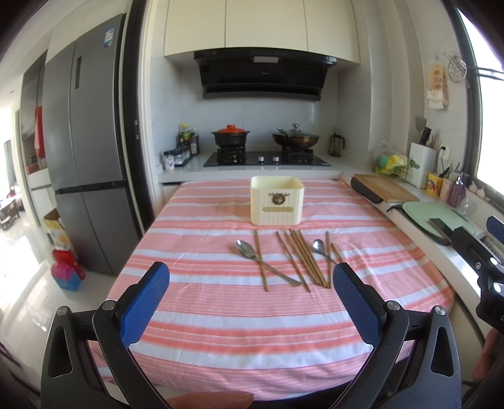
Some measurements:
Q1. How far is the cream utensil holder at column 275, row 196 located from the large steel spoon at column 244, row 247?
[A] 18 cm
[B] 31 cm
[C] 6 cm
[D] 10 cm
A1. A

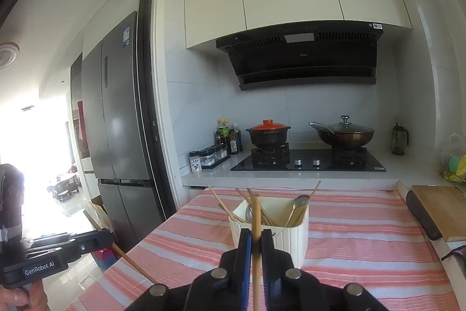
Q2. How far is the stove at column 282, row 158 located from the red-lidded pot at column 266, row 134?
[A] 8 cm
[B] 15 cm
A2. B

